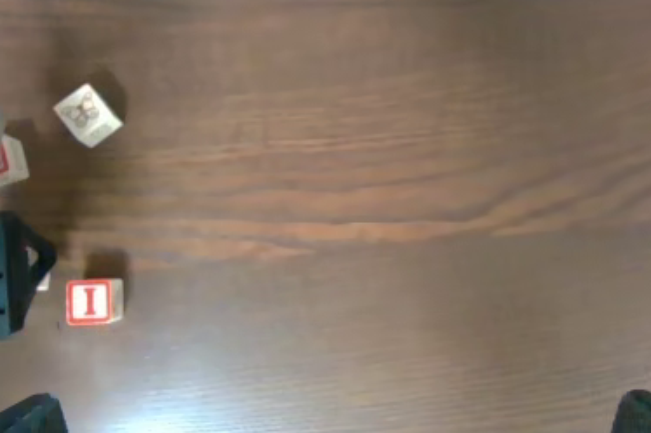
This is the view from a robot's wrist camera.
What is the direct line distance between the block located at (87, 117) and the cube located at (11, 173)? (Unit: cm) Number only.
6.8
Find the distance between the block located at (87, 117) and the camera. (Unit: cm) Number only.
40.1
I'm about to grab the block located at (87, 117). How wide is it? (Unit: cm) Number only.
3.7
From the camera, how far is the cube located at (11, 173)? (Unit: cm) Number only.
40.2
